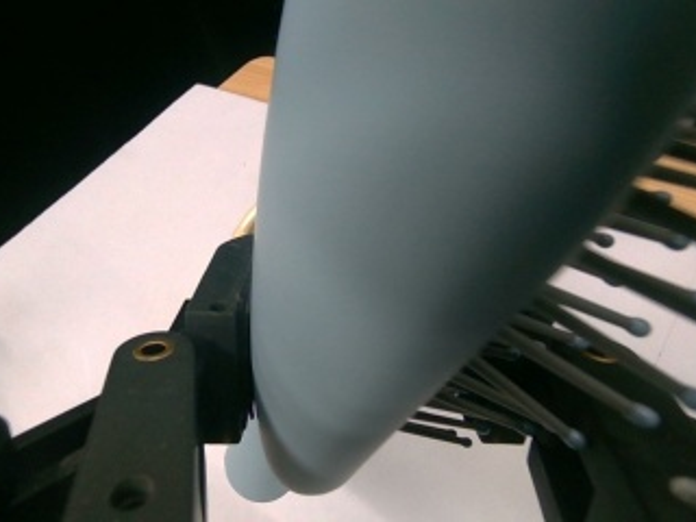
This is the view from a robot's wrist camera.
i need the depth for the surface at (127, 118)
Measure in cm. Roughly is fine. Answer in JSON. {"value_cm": 111}
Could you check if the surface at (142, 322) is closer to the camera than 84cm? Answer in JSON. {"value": true}
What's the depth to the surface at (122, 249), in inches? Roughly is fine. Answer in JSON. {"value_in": 16}
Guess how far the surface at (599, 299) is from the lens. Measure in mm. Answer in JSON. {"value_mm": 296}
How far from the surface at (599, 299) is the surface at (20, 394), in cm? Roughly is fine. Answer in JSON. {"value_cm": 40}
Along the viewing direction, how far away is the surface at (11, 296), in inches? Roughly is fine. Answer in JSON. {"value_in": 16}
